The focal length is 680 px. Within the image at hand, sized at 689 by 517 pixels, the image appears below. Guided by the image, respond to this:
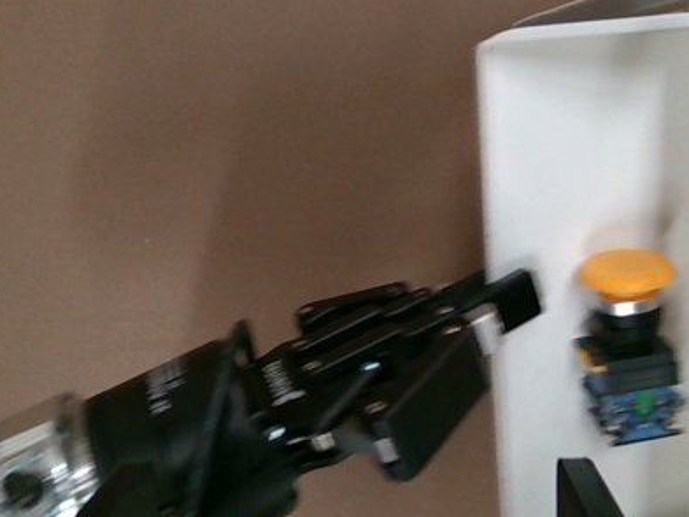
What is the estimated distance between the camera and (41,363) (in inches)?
21.07

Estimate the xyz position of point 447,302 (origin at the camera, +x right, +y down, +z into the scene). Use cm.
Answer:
(4.5, 1.9, 28.9)

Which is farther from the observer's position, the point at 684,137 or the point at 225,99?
the point at 225,99

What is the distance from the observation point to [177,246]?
0.510 m

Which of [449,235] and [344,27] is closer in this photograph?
[344,27]

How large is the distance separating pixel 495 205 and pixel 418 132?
0.218m

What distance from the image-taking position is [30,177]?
494 mm

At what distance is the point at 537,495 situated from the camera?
0.331 metres

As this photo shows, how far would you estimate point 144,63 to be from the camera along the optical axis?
0.472m

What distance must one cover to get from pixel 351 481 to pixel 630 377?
0.339 m

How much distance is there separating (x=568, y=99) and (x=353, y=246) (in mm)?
267

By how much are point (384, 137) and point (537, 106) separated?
22.9 cm

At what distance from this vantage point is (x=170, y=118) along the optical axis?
1.584 feet

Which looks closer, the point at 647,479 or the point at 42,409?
the point at 42,409

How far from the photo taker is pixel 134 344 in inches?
20.93

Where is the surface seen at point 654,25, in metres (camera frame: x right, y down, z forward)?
(0.109, -0.082, 0.226)

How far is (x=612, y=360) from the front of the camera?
284 millimetres

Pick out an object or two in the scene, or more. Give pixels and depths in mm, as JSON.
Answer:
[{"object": "opened drawer", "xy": [609, 118], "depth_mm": 267}, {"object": "button", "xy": [626, 330], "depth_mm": 282}]
